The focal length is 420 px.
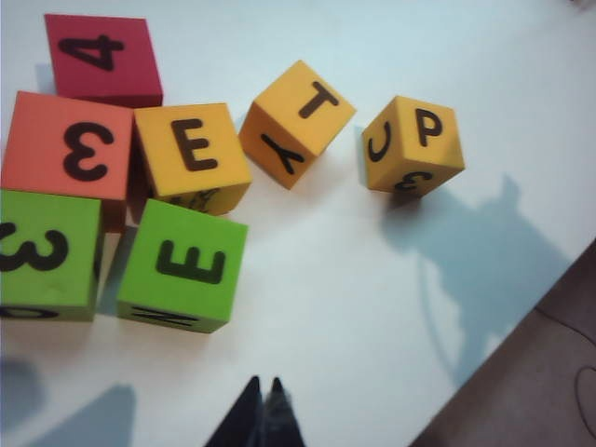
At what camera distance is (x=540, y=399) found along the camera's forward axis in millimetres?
1292

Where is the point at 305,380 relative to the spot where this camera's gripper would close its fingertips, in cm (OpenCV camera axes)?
(0.9, 5.5, 15.8)

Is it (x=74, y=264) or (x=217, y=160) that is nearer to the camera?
(x=74, y=264)

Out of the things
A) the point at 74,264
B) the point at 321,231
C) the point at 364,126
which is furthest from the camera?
the point at 364,126

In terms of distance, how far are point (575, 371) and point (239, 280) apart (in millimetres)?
1528

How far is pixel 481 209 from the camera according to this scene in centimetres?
36.0

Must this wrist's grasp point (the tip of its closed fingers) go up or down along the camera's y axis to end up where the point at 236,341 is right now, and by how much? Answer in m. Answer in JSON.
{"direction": "down", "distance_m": 0.030}

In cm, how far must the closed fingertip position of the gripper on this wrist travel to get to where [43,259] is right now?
13.2

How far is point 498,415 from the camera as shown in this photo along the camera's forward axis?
1215 mm

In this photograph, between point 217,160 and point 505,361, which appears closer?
point 217,160

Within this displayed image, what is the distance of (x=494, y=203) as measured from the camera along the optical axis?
0.369 metres

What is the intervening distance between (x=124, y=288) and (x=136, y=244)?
21mm

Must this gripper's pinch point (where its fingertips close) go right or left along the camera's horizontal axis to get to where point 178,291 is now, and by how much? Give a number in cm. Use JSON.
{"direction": "left", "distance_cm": 4.9}

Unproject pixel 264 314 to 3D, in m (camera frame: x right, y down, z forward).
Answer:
(-0.026, 0.055, 0.257)

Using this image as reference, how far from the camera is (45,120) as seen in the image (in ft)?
0.648

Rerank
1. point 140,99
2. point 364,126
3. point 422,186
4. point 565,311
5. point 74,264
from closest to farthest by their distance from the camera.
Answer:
point 74,264
point 140,99
point 422,186
point 364,126
point 565,311

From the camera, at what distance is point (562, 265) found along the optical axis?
373mm

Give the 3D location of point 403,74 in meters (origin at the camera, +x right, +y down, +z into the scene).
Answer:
(0.088, -0.135, 0.382)

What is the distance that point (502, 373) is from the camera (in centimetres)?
127.0

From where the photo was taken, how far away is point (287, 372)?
25.0cm

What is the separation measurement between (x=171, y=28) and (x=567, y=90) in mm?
427

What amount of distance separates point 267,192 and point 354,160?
0.079 meters

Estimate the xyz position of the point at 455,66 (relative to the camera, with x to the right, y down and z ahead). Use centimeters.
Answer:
(14.6, -15.5, 41.5)

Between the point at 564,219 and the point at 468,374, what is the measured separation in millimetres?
196

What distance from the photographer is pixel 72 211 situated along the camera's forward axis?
0.188m

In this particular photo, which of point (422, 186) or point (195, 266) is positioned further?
point (422, 186)

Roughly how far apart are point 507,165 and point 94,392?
0.370 m
